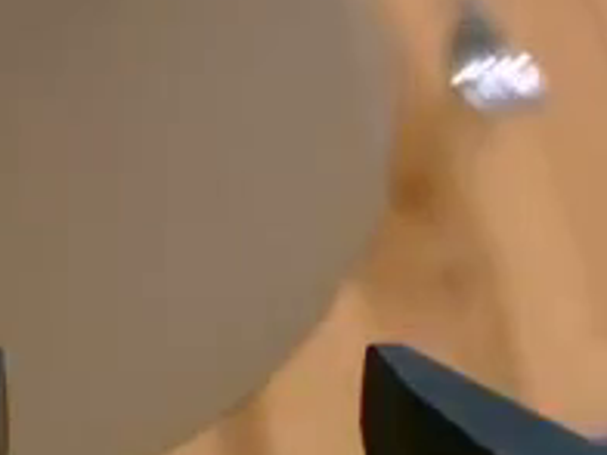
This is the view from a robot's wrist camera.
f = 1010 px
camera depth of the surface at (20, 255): 15.2 in.
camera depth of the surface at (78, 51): 16.7 in.
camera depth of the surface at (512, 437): 3.4 in.
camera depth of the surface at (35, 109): 16.2 in.
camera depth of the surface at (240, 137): 16.6 in.
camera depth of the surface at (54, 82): 16.4 in.
